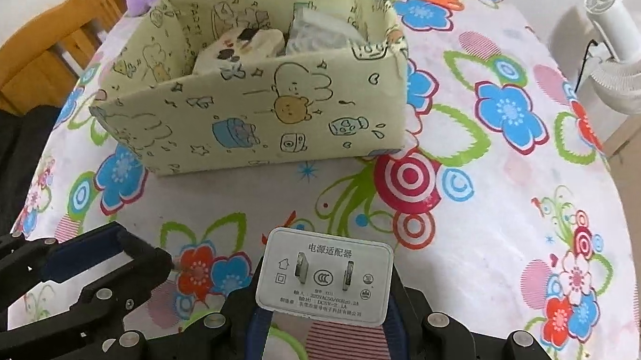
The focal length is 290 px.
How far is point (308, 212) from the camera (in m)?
0.204
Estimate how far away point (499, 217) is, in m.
0.189
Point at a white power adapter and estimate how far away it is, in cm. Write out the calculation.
Position in the image: (318, 276)
Opposite edges: (261, 267), (389, 287)
Size in pixels = √((389 − 261)² + (287 − 267)²) = 130 px
Real size ≈ 4.0 cm
Depth = focal length × real size / size in pixels = 290 × 4.0 / 130 = 8.9 cm
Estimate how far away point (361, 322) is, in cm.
7.8
